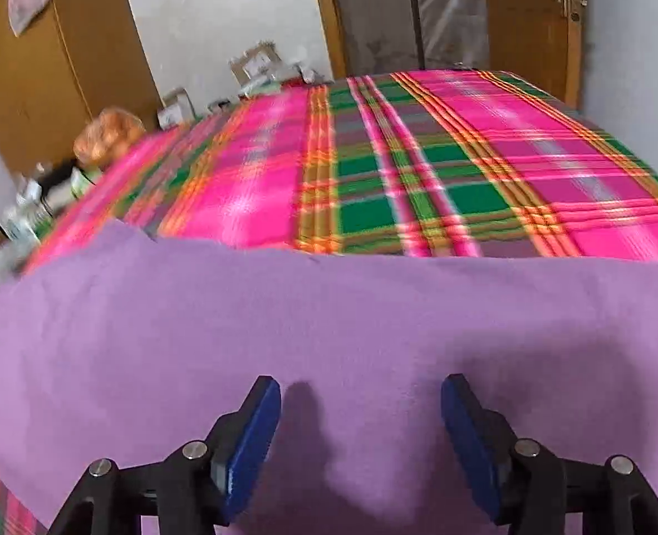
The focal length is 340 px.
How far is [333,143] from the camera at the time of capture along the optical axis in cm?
32.6

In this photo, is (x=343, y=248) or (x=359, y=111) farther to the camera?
(x=359, y=111)

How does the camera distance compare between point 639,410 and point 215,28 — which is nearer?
point 639,410

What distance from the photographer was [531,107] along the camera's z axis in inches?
13.37

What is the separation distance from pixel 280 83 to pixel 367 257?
4.571 ft

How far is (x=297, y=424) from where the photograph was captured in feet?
0.416

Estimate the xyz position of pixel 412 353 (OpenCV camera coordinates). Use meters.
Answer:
(0.034, 0.035, 0.135)

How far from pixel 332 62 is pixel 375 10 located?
435 mm

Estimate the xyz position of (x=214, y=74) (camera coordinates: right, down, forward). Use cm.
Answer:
(-60.9, -99.7, 149.0)

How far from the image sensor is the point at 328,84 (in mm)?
547

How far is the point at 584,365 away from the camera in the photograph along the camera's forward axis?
10.7cm

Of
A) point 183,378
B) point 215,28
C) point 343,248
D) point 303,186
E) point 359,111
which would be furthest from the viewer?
point 215,28

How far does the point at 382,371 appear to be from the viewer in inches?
5.25

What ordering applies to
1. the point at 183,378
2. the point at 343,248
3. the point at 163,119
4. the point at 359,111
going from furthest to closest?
the point at 163,119 > the point at 359,111 > the point at 343,248 > the point at 183,378

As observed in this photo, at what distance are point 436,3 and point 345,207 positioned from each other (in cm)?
183.8

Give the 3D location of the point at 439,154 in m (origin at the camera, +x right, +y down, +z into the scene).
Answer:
(0.092, -0.098, 0.271)

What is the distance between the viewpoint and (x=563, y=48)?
64.0 cm

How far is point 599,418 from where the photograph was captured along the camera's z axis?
9.0cm

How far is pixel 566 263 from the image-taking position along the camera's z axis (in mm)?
143

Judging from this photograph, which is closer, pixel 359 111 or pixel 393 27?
pixel 359 111

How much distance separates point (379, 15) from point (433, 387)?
1921 mm

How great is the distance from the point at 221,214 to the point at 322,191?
0.084m

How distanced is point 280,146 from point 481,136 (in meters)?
0.206
